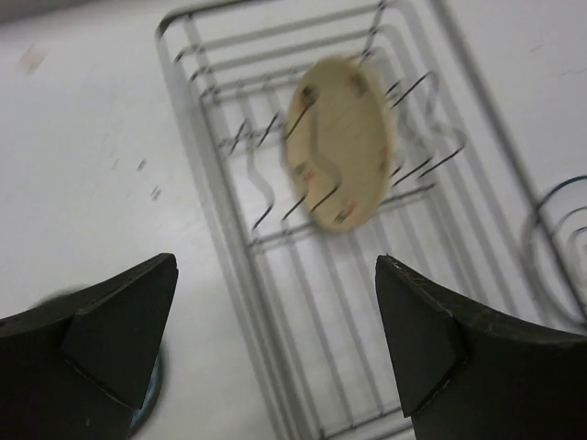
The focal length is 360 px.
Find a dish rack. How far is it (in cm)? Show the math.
Pixel: (235, 57)
Endpoints: (217, 247), (515, 152)
Apparent size = sqrt((515 - 217)^2 + (247 - 152)^2) = 313 px
True size ≈ 36.2 cm
Depth = focal length * true size / apparent size = 360 * 36.2 / 313 = 41.6 cm
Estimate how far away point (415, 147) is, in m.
0.413
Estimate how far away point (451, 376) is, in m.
0.080
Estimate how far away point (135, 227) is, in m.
0.368
